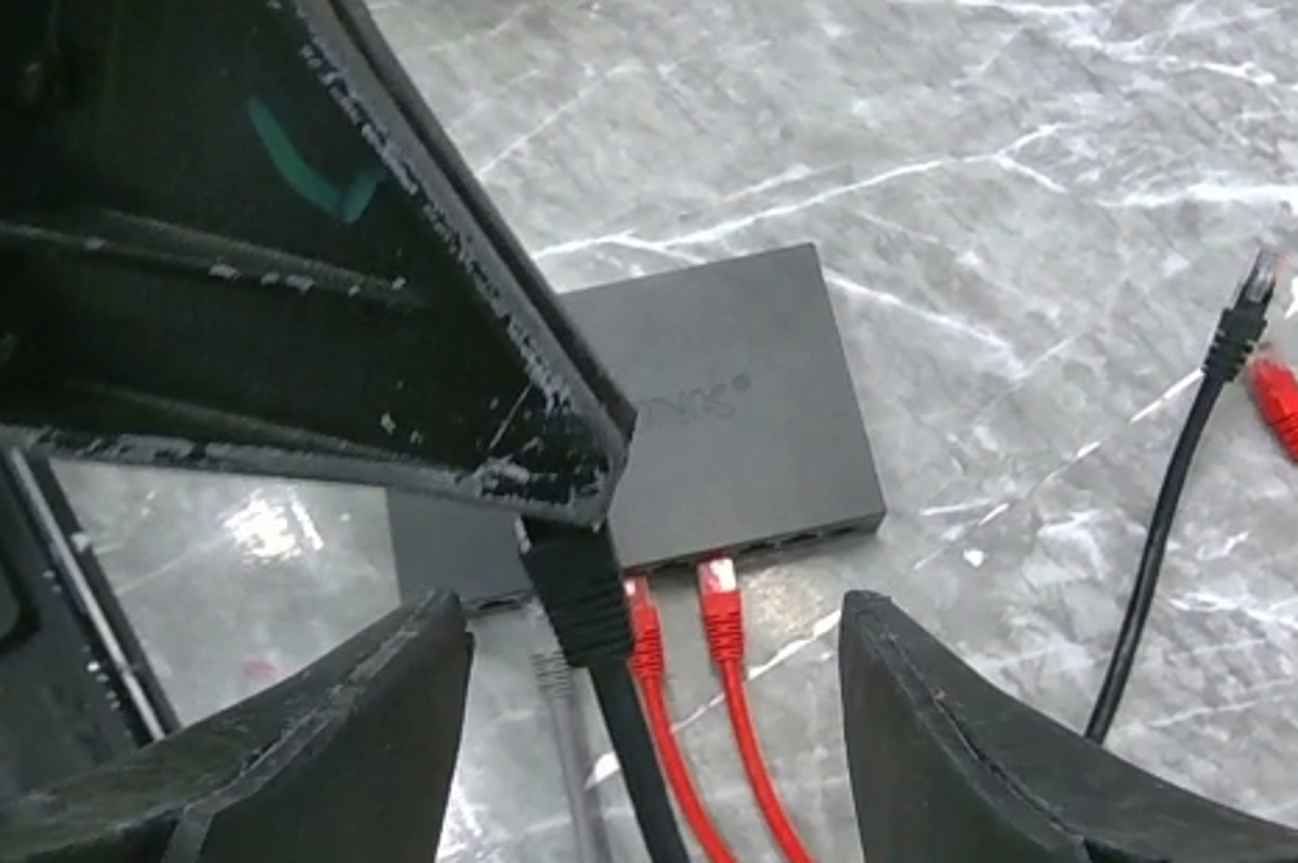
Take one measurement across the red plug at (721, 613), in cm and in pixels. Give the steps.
Physical size ≈ 3.5 cm
Edges: (716, 558), (726, 666)
Size in pixels = √((726 − 716)² + (666 − 558)²) = 108 px
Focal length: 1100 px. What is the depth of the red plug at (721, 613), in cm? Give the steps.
Distance from the camera = focal length × physical size / size in pixels = 1100 × 3.5 / 108 = 35.6 cm
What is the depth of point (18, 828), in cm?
7.0
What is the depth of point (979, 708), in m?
0.10
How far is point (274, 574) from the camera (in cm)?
37.8
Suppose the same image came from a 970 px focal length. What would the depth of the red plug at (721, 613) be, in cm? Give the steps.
Distance from the camera = focal length × physical size / size in pixels = 970 × 3.5 / 108 = 31.4 cm
